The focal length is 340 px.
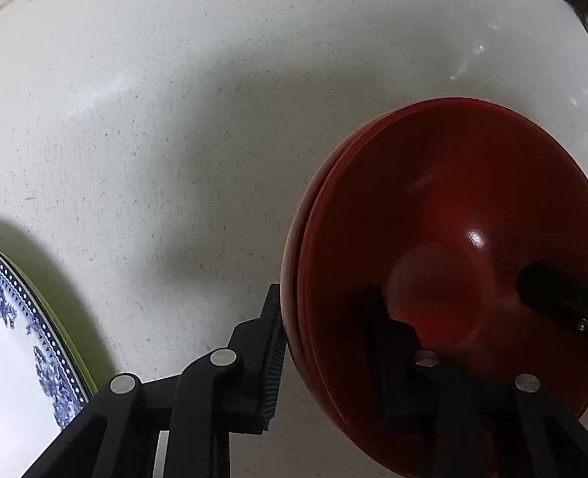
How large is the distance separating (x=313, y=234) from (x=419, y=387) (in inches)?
1.74

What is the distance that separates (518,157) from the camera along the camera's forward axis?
10.3 cm

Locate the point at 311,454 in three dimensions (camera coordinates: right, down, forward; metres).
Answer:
(0.006, 0.100, 0.134)

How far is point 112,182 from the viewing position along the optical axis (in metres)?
0.15

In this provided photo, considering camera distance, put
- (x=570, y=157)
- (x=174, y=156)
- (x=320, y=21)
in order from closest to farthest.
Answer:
(x=570, y=157)
(x=174, y=156)
(x=320, y=21)

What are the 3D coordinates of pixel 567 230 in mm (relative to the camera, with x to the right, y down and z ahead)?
(106, -1, 100)

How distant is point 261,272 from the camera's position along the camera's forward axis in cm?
15.2

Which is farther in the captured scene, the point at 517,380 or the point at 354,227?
the point at 354,227

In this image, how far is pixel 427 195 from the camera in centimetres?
12.3

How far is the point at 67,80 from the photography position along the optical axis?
166 mm

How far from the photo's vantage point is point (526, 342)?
110 millimetres

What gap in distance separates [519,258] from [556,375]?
52 millimetres

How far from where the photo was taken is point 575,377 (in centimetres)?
8.3

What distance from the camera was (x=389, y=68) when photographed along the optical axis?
0.19 m

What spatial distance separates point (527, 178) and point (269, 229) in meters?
0.12

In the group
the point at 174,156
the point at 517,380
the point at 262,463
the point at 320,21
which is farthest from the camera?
the point at 320,21

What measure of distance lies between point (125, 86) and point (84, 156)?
4.8cm

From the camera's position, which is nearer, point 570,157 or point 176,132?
point 570,157

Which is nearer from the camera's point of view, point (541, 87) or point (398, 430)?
point (398, 430)

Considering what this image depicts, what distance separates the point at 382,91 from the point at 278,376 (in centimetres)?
16.7

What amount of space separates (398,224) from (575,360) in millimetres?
91

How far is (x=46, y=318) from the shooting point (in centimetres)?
11.4

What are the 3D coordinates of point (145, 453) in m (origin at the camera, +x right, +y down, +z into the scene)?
(-0.035, 0.050, 0.062)
